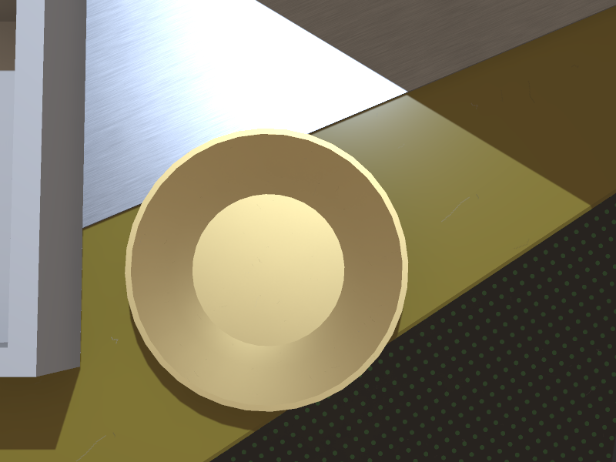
[request] How far back from the lens is the spot at pixel (249, 281)?
[reply] Roughly 47.3cm.
[request] Using depth, how far is the plate near (266, 269) from the spot at pixel (65, 13)?
[reply] Roughly 16.6cm.
[request] Need the closer of the spot at pixel (168, 342) and the spot at pixel (333, 399) to the camera.
[reply] The spot at pixel (168, 342).
[request] How far is the spot at pixel (475, 277) from where the picture was taken?
[reply] Roughly 47.7cm.
[request] Tell me the distance between the camera and the plate near (266, 269).
[reply] Roughly 47.4cm.
[request] What is the distance between the camera and the spot at pixel (346, 243)?
[reply] Roughly 47.3cm.
[request] How far is the spot at pixel (198, 276) from where the picture was taken?
[reply] Roughly 47.4cm.
